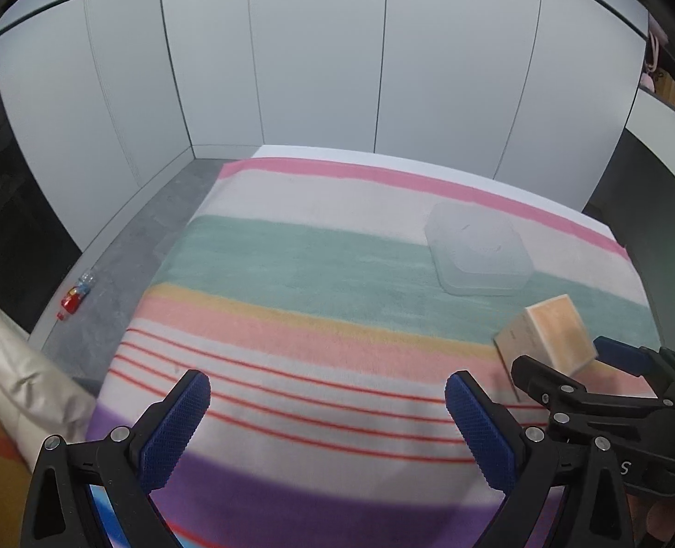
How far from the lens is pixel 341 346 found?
17.3 cm

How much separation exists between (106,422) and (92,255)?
3.431 feet

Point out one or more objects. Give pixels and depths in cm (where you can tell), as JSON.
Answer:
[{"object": "blanket", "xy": [306, 267], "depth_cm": 21.2}, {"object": "container", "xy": [480, 253], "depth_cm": 19.5}, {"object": "box", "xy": [554, 336], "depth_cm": 12.9}, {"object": "small red-capped bottle", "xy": [77, 297]}]

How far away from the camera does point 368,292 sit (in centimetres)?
19.9

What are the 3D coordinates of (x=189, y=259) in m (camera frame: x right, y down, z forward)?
(-0.123, -0.014, 0.214)

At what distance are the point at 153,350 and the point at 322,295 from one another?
0.128 m

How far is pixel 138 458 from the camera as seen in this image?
4.9 centimetres

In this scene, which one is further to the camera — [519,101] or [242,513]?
[519,101]

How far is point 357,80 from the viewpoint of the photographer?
0.806m

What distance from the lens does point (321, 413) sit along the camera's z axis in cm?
14.6

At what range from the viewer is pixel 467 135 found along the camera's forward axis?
0.838 m

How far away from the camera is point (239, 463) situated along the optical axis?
12.4cm

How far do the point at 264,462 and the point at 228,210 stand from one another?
0.716ft

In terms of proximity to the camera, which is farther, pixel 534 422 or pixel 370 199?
pixel 370 199

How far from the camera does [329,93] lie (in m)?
0.871

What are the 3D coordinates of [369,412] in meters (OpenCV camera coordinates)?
(0.019, 0.078, 0.147)

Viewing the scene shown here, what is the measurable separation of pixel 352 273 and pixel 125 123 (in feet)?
3.801

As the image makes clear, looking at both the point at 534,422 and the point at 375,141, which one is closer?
the point at 534,422
